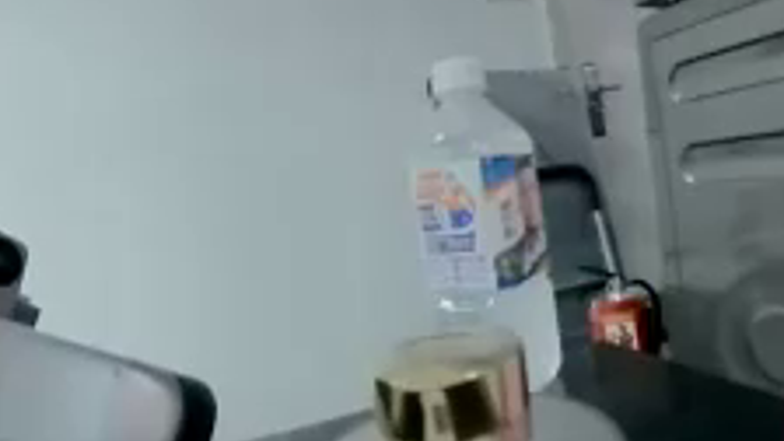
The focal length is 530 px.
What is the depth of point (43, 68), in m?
1.431
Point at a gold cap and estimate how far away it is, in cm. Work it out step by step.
Location: (446, 393)
Edges: (380, 412), (526, 397)
Span in the image = √((526 − 380)² + (412 − 397)²) = 147 px
Physical span ≈ 2.6 cm
Distance = focal length × physical span ÷ span in the image = 530 × 2.6 ÷ 147 = 9.4 cm
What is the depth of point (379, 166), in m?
1.916
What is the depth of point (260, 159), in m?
1.747
